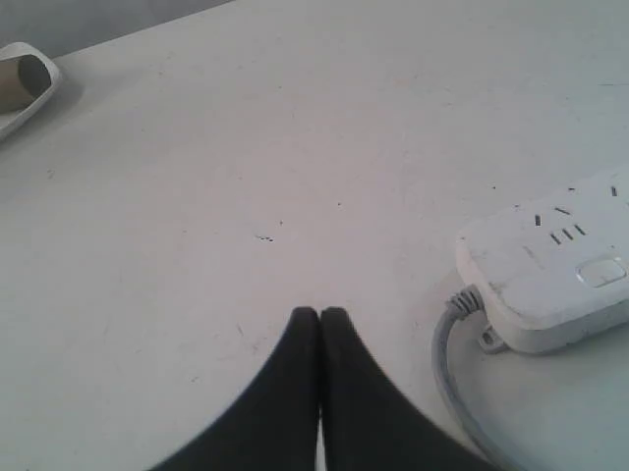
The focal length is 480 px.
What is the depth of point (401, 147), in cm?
34.3
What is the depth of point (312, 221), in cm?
31.4
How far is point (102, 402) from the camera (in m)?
0.256
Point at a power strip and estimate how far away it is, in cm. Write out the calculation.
Position in the image: (550, 281)
Endpoints: (536, 200), (589, 333)
Size in pixels = √((589 - 536)² + (333 - 200)²) = 143 px
Actual size ≈ 6.4 cm
Distance = focal length · actual size / size in pixels = 480 · 6.4 / 143 = 21.5 cm
